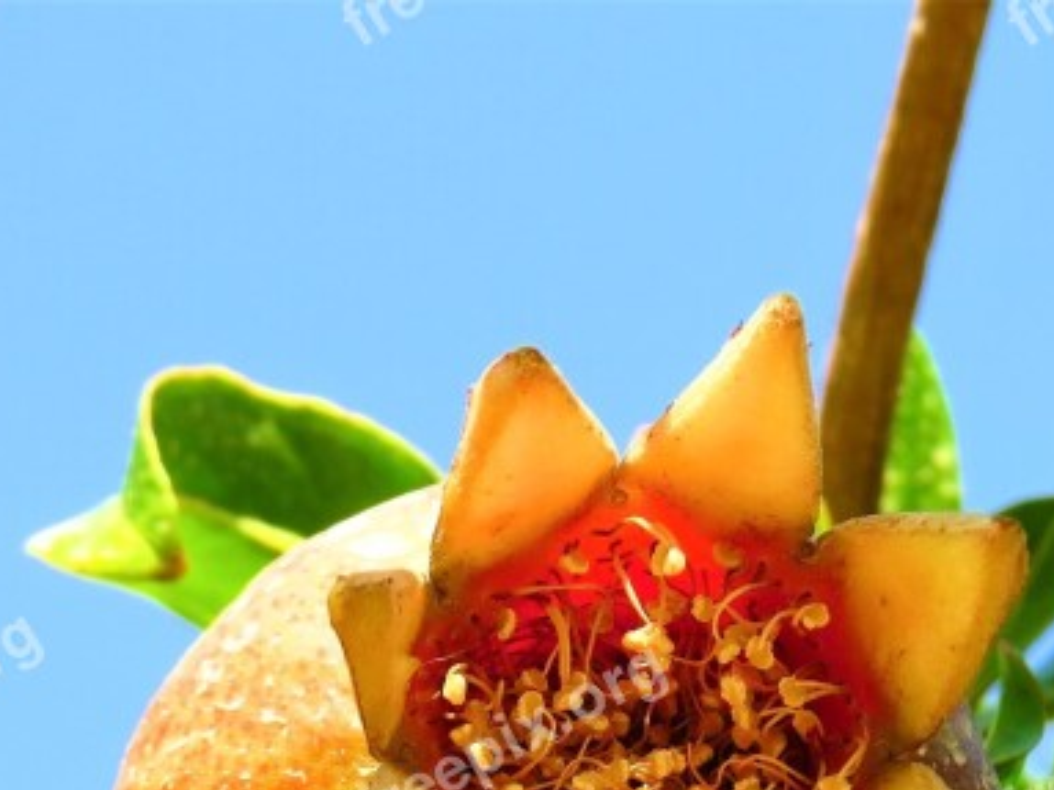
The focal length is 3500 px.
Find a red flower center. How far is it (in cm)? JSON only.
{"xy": [648, 711], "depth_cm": 25.3}
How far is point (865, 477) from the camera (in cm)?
30.6
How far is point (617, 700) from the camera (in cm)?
25.0
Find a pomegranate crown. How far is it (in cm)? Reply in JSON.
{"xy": [667, 678], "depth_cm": 25.2}
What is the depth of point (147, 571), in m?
0.29
